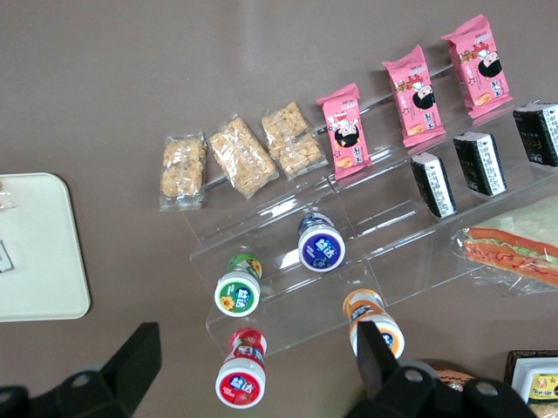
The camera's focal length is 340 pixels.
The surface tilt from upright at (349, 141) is 86°.
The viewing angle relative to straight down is 13°.
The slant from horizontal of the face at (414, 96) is 2°.
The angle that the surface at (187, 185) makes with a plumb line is 71°.
